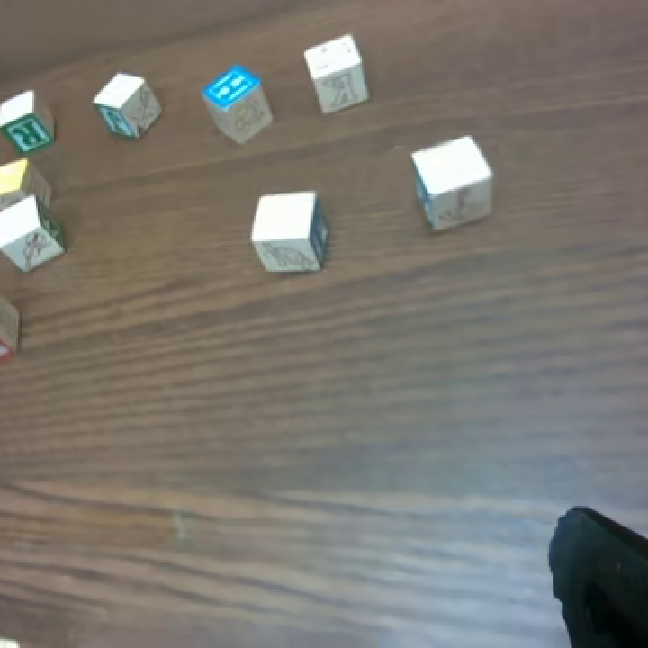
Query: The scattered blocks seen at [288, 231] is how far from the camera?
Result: Around 0.289 metres.
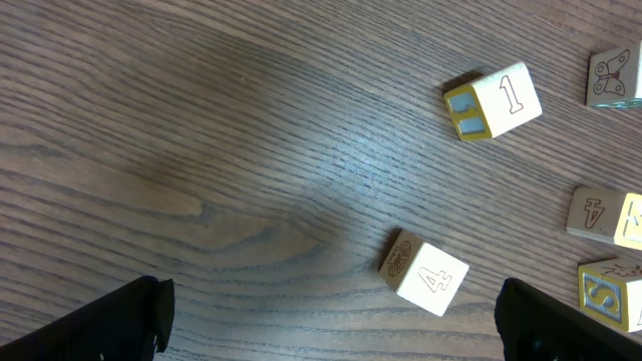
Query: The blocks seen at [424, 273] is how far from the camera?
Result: Around 0.163 metres.
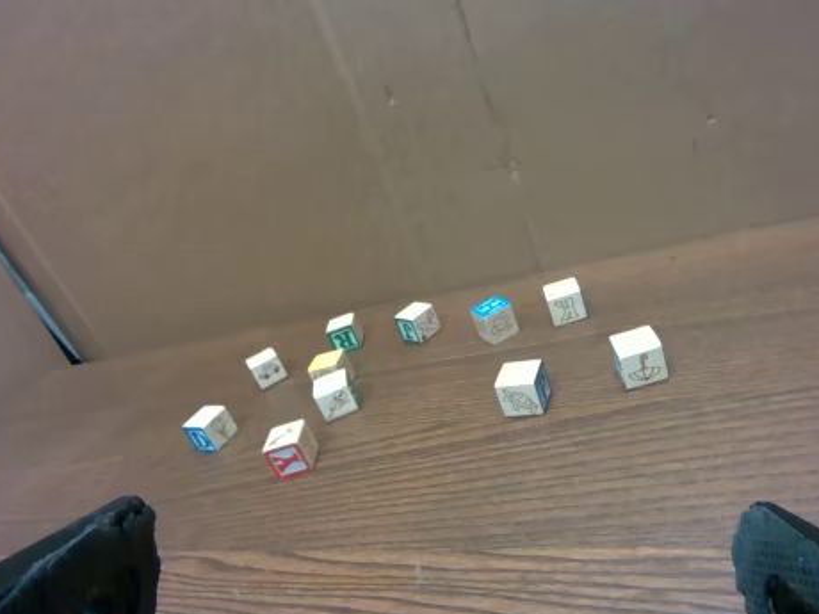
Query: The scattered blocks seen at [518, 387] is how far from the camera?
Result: Around 0.408 metres.
